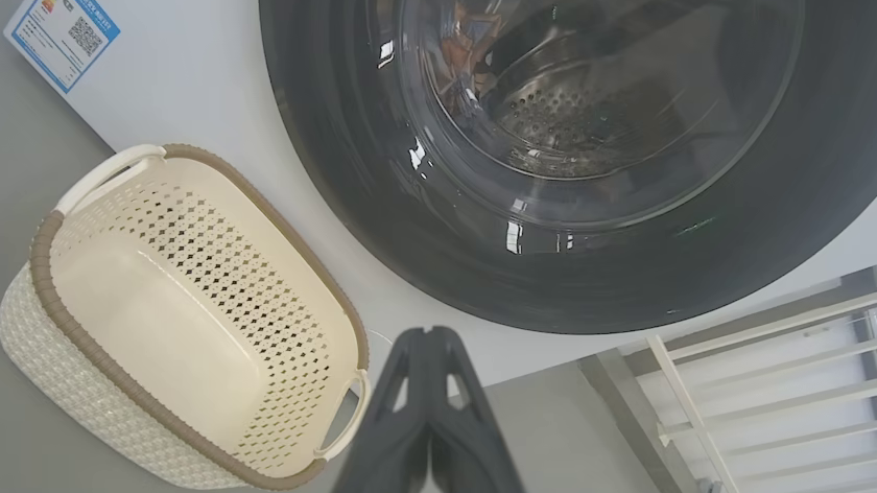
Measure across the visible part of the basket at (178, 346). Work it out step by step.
Physical size ~ 23.9 cm
Edge pixels: (93, 433), (293, 232)
Apparent size = sqrt((293 - 93)**2 + (433 - 232)**2) = 284 px
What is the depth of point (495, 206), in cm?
46.4
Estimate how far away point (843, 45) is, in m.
0.33
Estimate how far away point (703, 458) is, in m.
1.76
